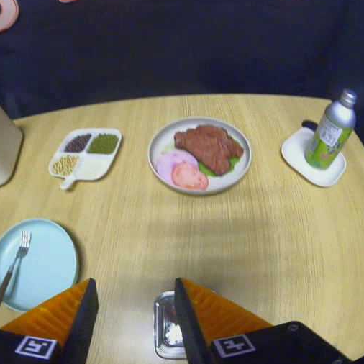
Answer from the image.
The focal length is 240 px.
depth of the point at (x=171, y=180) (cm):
42.8
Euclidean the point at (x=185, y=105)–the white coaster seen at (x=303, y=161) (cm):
34.5
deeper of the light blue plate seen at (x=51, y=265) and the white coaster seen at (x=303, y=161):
white coaster
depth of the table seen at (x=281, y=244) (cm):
34.6
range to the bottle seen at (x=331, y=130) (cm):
33.2
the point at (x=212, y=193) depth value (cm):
41.7
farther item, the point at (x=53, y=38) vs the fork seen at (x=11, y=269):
point at (x=53, y=38)
